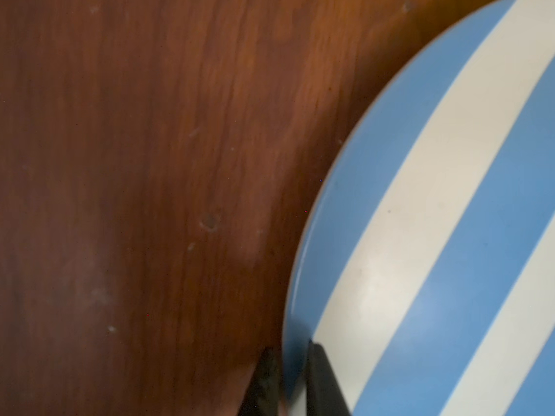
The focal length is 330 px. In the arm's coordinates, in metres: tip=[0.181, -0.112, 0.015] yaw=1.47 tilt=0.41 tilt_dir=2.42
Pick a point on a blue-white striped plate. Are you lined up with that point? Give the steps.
Blue-white striped plate: pixel (521, 249)
Where the gripper would land: (286, 354)
Offset right in the picture ≈ 0.085 m
Offset up in the picture ≈ 0.023 m
Picture right, in the arm's axes = (cos(yaw), sin(yaw)) = (cos(1.47), sin(1.47)) = (0.101, 0.995)
Picture up, in the arm's axes = (-sin(yaw), cos(yaw)) = (-0.995, 0.101)
Move = offset right × picture right + offset up × picture up = 0.085 × (0.101, 0.995) + 0.023 × (-0.995, 0.101) = (-0.014, 0.087) m
New position = tip + move = (0.181, -0.112) + (-0.014, 0.087) = (0.167, -0.025) m
Length of the move = √((-0.014)² + 0.087²) = 0.088 m
Lined up (within 0.02 m)? 0.088 ≥ 0.02, so no
